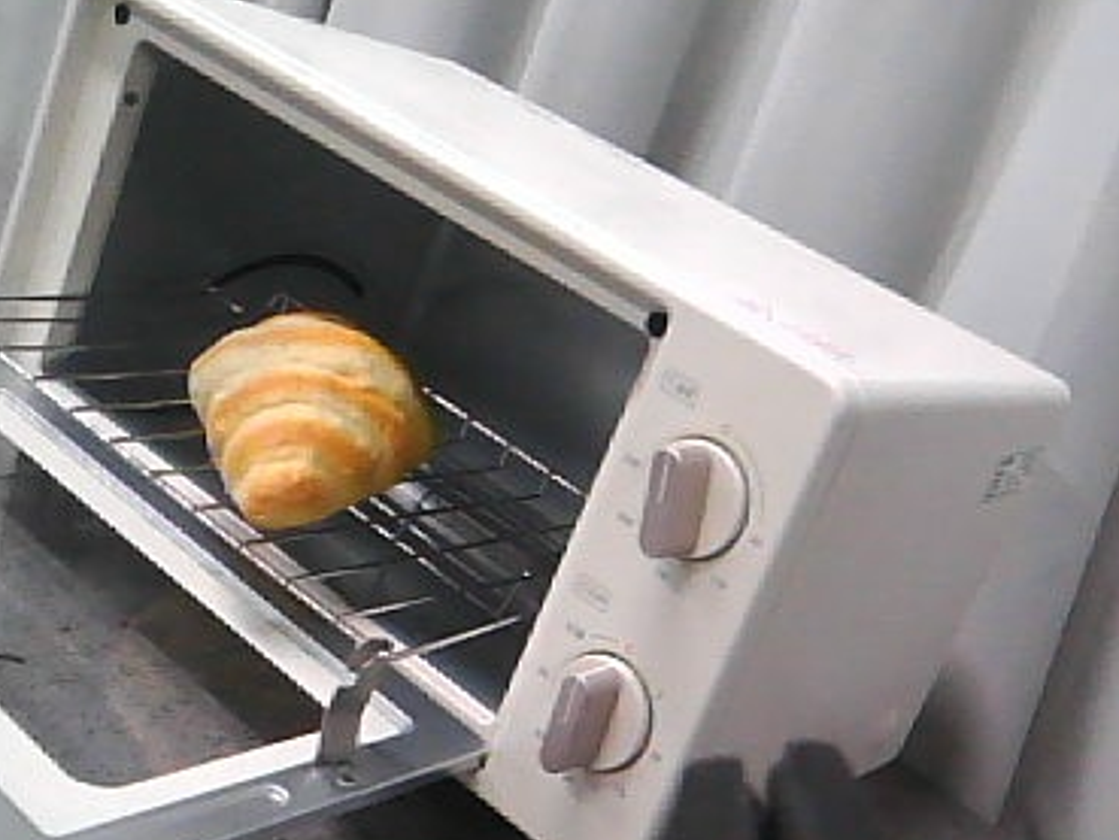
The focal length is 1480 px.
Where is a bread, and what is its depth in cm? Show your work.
Pixel: (316, 416)
Opposite edges: (214, 455), (406, 364)
Apparent size = √((406 - 214)² + (455 - 364)²) = 212 px
Real size ≈ 7.2 cm
Distance = focal length × real size / apparent size = 1480 × 7.2 / 212 = 50.3 cm
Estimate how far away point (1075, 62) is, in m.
0.657
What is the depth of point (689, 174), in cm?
77.5
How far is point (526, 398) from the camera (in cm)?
70.2
